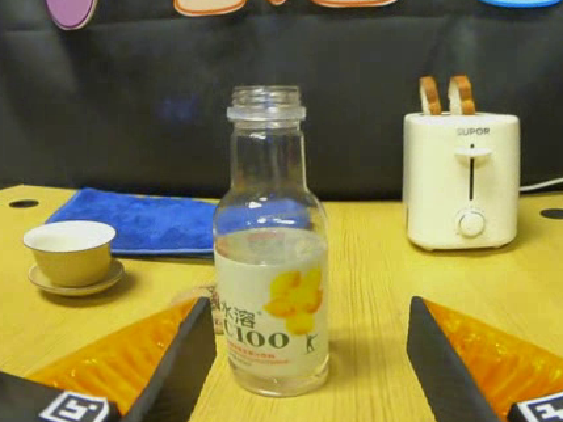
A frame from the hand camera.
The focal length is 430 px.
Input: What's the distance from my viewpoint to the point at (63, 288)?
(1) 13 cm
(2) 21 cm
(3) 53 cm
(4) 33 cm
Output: 4
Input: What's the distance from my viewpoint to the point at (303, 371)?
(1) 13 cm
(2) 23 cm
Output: 2
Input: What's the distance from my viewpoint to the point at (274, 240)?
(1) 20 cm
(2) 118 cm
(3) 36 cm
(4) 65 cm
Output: 1
